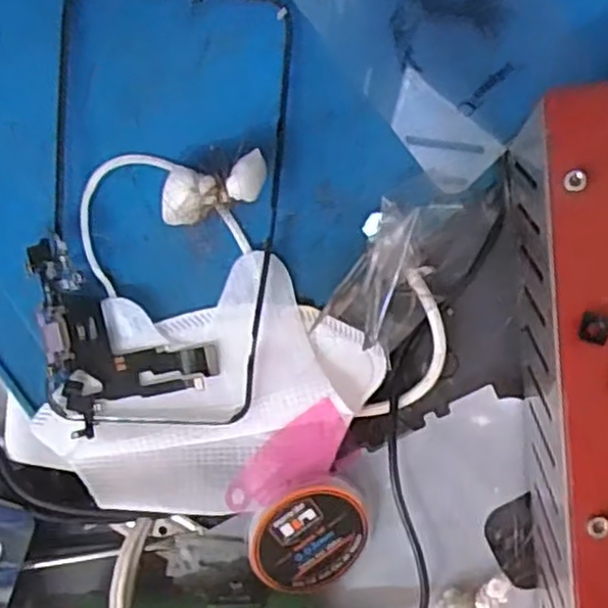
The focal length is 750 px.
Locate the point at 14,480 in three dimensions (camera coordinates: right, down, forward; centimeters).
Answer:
(-10.5, 6.4, 27.0)

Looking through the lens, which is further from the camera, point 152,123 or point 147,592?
point 147,592

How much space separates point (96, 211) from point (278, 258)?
65 mm

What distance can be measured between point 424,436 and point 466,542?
0.150ft

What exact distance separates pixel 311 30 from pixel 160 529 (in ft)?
0.666

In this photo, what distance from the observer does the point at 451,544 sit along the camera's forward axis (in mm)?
295

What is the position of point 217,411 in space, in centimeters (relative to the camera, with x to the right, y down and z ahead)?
(-3.2, 3.9, 27.2)

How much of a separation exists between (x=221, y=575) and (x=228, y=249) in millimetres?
132

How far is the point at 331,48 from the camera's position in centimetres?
25.7

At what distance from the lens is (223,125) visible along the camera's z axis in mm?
257

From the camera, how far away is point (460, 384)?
11.84 inches

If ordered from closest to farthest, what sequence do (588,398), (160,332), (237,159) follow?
1. (588,398)
2. (237,159)
3. (160,332)

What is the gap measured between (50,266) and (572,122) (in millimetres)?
170

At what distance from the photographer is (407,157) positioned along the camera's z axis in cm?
27.8

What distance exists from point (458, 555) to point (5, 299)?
7.74 inches

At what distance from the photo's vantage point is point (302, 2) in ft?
0.820

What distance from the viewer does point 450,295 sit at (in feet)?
0.984

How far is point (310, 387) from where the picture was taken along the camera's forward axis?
0.277 metres

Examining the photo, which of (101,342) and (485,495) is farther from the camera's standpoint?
(485,495)

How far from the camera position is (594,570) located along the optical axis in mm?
215

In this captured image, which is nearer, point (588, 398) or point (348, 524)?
point (588, 398)

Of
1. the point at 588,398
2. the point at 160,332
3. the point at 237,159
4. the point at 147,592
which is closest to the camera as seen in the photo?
the point at 588,398

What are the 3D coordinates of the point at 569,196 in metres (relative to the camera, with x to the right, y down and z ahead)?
(0.077, -0.031, 0.219)
